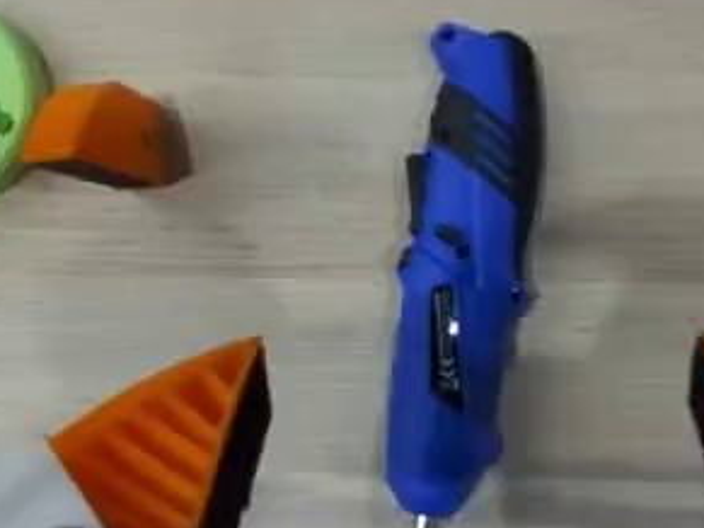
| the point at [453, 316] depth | 35.0 centimetres |
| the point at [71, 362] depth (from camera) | 42.4 centimetres |
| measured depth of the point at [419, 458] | 35.0 centimetres |
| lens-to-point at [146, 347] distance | 41.8 centimetres |
